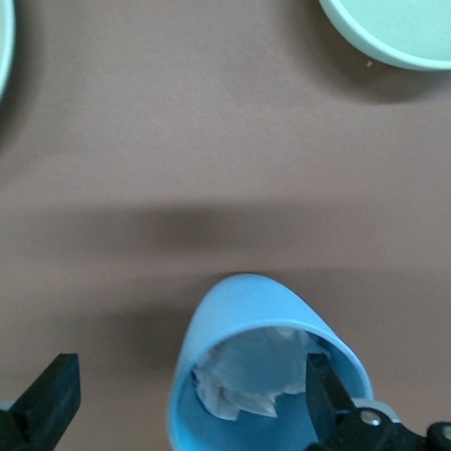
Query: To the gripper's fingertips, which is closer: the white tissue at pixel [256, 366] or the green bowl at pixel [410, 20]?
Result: The white tissue
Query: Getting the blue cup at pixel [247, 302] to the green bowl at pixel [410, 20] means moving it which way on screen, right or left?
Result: Right
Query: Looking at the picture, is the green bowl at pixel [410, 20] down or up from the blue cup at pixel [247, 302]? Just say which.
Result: Up
